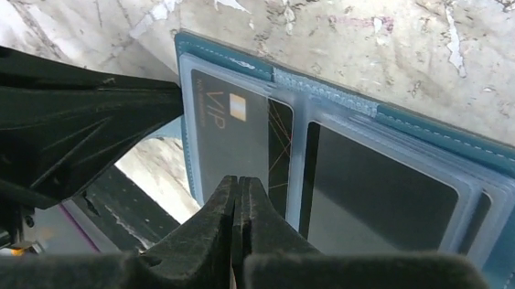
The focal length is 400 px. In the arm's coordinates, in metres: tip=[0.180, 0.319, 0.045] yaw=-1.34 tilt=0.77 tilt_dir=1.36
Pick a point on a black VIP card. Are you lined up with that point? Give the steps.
Black VIP card: pixel (243, 122)
Where the gripper would land, going straight down: (280, 155)
Error right in the picture ~ -0.020 m
Error up in the picture ~ 0.008 m
Picture right, in the arm's axes = (cos(yaw), sin(yaw)) = (cos(-1.34), sin(-1.34)) = (0.229, -0.973)
Picture up, in the arm's axes = (-sin(yaw), cos(yaw)) = (0.973, 0.229)
Move = error right * picture right + error up * picture up = -0.020 * (0.229, -0.973) + 0.008 * (0.973, 0.229) = (0.003, 0.021) m
Goal = tip + move = (0.180, 0.319) + (0.003, 0.021) = (0.183, 0.340) m
Distance to move = sqrt(0.003**2 + 0.021**2) = 0.021 m
Lined up (within 0.02 m)? 0.021 >= 0.02, so no
